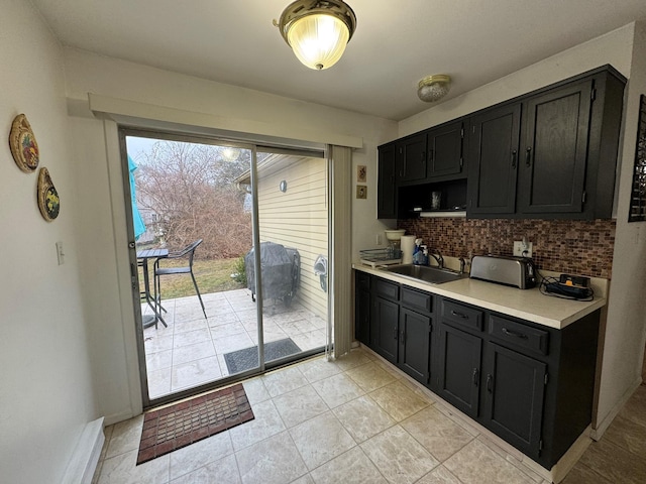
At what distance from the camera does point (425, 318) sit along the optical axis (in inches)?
80.4

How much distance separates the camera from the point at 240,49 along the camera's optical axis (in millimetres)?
1650

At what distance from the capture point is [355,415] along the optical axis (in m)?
1.91

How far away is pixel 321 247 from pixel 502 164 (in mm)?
1760

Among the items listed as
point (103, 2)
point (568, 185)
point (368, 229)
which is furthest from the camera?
point (368, 229)

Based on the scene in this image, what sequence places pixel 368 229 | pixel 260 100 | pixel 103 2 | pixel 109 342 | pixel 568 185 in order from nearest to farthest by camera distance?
pixel 103 2 → pixel 568 185 → pixel 109 342 → pixel 260 100 → pixel 368 229

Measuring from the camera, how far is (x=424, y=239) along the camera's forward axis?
9.19 feet

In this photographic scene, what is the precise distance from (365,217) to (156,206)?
6.41 ft

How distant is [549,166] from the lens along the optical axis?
160cm

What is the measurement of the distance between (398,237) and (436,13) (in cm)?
193

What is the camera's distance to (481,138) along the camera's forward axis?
1927 millimetres

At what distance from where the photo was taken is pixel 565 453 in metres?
1.49

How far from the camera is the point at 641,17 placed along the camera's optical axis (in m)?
1.39

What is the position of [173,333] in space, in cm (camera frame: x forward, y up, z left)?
(239, -84, 138)

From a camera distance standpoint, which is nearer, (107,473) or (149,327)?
(107,473)

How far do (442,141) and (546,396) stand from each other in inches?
74.4

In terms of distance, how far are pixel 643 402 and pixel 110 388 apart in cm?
393

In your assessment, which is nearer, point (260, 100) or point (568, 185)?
point (568, 185)

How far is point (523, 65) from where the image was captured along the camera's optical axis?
1.84 meters

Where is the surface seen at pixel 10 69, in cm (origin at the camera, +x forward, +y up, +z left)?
(109, 73, 131)

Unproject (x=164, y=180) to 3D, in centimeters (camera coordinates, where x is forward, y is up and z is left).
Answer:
(203, 48, 125)

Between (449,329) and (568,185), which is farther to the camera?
(449,329)

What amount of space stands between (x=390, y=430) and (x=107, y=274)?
222 centimetres
